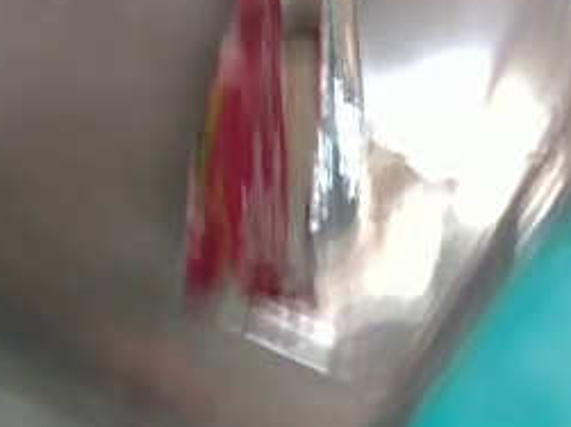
Input: Please verify whether the lens is less than 50 cm from point column 285, row 155.
Output: yes
Input: Give me the depth of the red snack wrapper seen at column 276, row 119. Give it in centimetres.
Output: 23.1
Input: Let me know the depth of point column 201, row 223. Give it in centimetres.
Output: 23.7
Input: Compute the depth of point column 249, row 275 in camera coordinates. Give it in centimetres.
Output: 24.0
Input: What's the depth of point column 185, row 216 in this frame? Give it in centimetres.
Output: 23.6
Input: Depth of point column 462, row 105 from the viewer? Give it in centimetres.
Output: 23.9
Input: How far does the camera sit from point column 435, row 298? Give it in centimetres.
Output: 24.9
